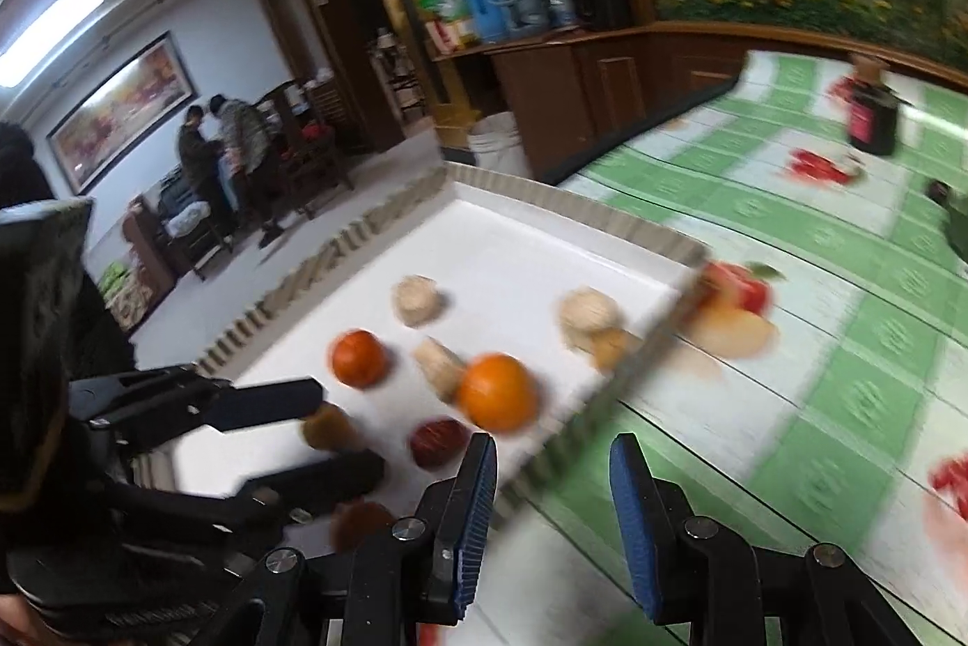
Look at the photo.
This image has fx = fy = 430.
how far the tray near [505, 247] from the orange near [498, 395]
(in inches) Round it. I'd say 5 inches.
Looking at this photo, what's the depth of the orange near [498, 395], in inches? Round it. Its depth is about 7 inches.
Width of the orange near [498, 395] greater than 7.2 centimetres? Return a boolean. false
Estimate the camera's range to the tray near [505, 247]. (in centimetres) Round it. I'd estimate 28 centimetres.
